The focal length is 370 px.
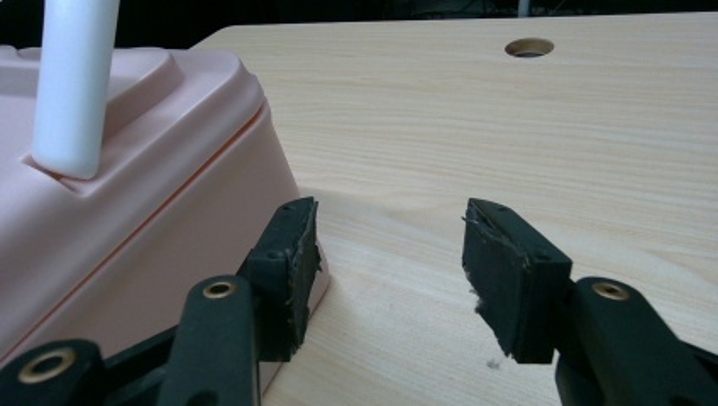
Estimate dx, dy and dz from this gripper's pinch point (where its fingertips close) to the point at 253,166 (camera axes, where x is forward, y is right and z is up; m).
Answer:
(0.032, -0.050, 0.021)

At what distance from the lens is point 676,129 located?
0.271 metres

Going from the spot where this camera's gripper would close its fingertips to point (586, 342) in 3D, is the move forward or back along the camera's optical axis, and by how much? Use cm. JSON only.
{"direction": "back", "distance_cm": 5.4}

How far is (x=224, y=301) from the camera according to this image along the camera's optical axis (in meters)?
0.064

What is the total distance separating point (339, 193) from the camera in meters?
0.295

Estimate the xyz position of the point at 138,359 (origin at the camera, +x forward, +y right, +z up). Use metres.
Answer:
(0.062, -0.037, -0.027)

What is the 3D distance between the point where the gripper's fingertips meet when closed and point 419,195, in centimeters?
16.9

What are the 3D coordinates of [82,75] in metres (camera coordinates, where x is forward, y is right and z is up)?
(0.101, -0.076, 0.035)

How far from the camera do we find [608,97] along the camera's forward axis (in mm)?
314

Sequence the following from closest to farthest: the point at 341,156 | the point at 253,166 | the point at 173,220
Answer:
the point at 173,220 → the point at 253,166 → the point at 341,156

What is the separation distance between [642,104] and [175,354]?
1.221 feet

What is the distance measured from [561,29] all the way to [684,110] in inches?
7.36

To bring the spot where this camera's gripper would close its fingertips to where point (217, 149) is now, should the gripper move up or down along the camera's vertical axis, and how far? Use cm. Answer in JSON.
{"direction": "up", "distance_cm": 2.6}

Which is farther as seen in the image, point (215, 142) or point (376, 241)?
point (376, 241)

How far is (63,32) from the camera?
0.098 meters

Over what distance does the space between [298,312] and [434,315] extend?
0.490 feet

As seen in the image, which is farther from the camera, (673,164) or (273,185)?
(673,164)

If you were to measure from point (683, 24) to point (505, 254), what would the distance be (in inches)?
18.11

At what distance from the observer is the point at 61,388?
4.9 centimetres

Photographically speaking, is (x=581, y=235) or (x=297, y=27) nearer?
(x=581, y=235)

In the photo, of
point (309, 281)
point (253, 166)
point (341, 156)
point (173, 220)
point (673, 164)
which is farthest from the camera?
point (341, 156)

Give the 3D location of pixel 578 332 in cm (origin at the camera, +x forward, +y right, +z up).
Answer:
(6.3, 3.8, -2.2)

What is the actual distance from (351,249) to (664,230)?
19.0 centimetres

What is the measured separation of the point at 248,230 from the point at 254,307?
0.285 feet

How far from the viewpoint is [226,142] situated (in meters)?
0.135

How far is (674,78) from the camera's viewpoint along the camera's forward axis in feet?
1.025

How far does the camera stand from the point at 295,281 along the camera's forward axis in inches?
2.90
